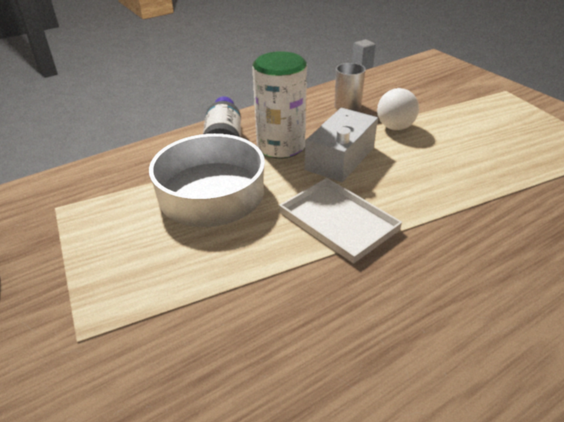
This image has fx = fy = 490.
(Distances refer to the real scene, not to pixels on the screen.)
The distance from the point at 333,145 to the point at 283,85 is 4 inches.
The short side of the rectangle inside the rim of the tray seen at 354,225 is 3 inches.
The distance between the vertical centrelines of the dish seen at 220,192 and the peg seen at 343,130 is 7 inches.
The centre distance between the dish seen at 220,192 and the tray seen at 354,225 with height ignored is 6 inches.
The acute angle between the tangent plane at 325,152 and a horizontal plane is 90°.
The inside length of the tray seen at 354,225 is 4 inches.
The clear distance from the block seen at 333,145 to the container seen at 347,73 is 3 inches.
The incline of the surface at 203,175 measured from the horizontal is 0°.
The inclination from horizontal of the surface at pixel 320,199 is 0°.
